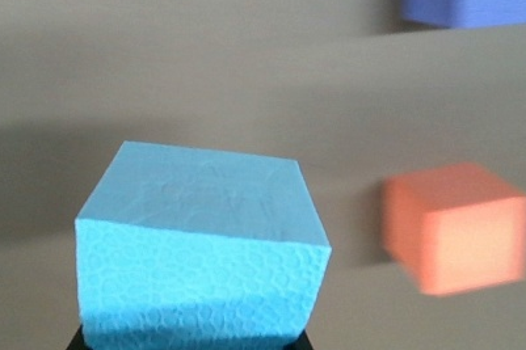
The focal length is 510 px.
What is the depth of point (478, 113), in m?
0.35
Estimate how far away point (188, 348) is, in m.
0.12
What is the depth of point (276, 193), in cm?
14.0
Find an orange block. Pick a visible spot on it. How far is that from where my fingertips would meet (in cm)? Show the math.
Where the fingertips would meet: pixel (194, 327), depth ≈ 16.4 cm
Orange block: pixel (455, 224), depth ≈ 30.6 cm
Forward = object depth - fingertip depth = 30.6 - 16.4 = 14.2 cm
Right of the fingertips ≈ 14.9 cm
Down from the fingertips ≈ -1.0 cm
Total distance = √(forward² + right² + down²) = √(14.2² + 14.9² + (-1.0)²) = 20.6 cm
